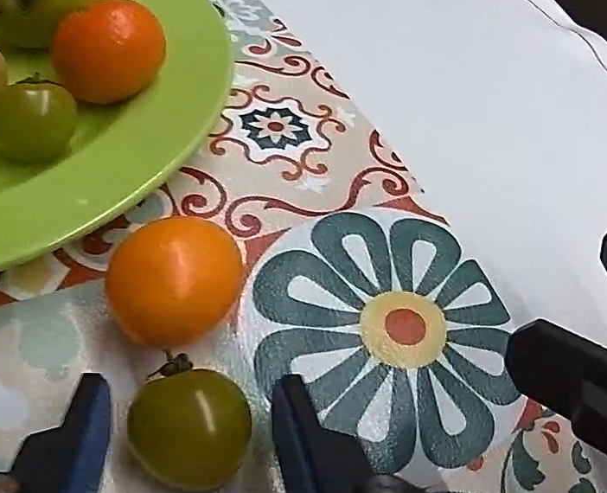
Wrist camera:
Find the depth of the spot at x=12, y=169.
A. 22.1 centimetres
B. 15.4 centimetres
Answer: B. 15.4 centimetres
What depth does the camera see the spot at x=143, y=91 at?
A. 18.0 centimetres
B. 33.7 centimetres
Answer: A. 18.0 centimetres
By what amount is the spot at x=600, y=83 deeper than the spot at x=182, y=78?
A. 29.7 centimetres
B. 60.2 centimetres
C. 14.6 centimetres
Answer: C. 14.6 centimetres
Need depth of the spot at x=517, y=124 from the camera.
A. 45.8 centimetres
B. 82.8 centimetres
C. 14.1 centimetres
D. 25.4 centimetres
Answer: D. 25.4 centimetres
Which is nearest the camera out of the spot at x=358, y=423 and the spot at x=126, y=56?
A. the spot at x=358, y=423
B. the spot at x=126, y=56
Answer: A. the spot at x=358, y=423
